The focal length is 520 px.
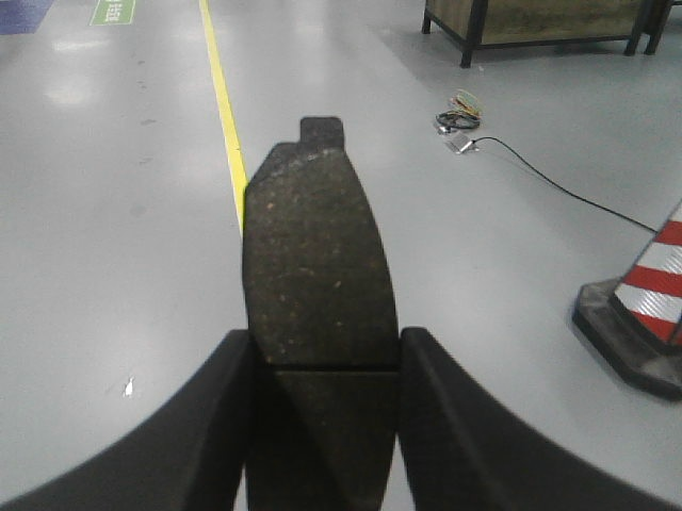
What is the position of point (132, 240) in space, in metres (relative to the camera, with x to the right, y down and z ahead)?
(-0.626, 0.024, 1.686)

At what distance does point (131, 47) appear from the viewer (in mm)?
3097

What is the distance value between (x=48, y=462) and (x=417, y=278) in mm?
1033

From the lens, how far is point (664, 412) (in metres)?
1.22

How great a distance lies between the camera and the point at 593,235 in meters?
1.76

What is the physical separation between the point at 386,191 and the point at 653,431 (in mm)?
1103

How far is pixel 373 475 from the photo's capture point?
0.13m

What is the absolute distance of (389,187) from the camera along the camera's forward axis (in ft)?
6.46

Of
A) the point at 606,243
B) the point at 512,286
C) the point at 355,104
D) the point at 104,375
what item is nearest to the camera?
the point at 104,375

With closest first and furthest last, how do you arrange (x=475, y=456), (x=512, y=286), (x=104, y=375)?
(x=475, y=456)
(x=104, y=375)
(x=512, y=286)

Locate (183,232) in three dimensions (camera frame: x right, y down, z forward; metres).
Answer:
(-0.472, 0.000, 1.716)

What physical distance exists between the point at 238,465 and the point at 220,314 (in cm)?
136.8

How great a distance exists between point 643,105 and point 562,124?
0.54m

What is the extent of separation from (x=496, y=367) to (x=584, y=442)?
24.5cm

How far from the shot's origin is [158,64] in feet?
9.48

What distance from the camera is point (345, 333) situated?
4.67 inches

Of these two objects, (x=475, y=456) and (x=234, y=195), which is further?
(x=234, y=195)

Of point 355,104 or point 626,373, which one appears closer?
point 626,373

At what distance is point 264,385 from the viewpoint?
117 millimetres

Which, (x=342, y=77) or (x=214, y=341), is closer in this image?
(x=214, y=341)

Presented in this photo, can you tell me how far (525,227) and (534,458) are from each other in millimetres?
1837

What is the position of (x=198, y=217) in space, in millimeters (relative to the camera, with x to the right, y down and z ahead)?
(-438, -51, 1775)

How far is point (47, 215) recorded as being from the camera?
5.863 ft
